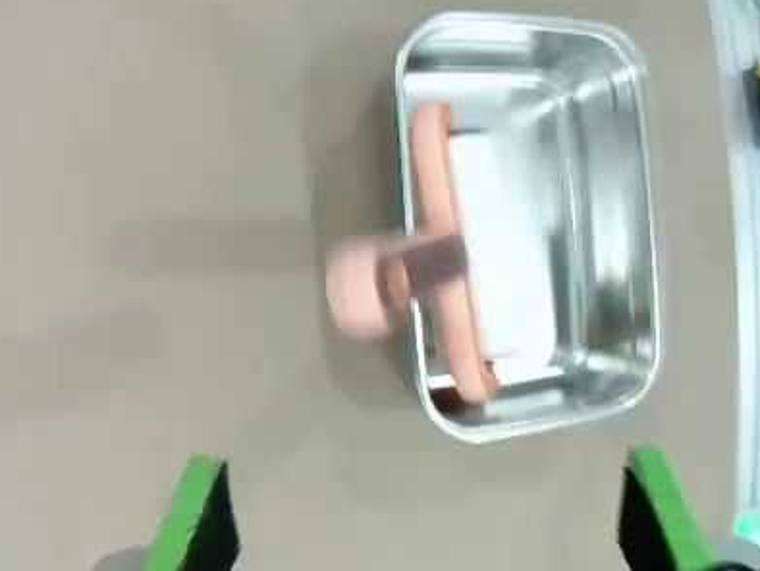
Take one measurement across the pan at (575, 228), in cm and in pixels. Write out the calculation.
Actual size ≈ 19.1 cm
Opposite edges: (519, 14), (535, 432)
Apparent size = sqrt((535 - 519)^2 + (432 - 14)^2) = 418 px
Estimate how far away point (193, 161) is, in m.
0.309
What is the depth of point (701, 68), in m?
0.411
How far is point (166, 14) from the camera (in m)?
0.300
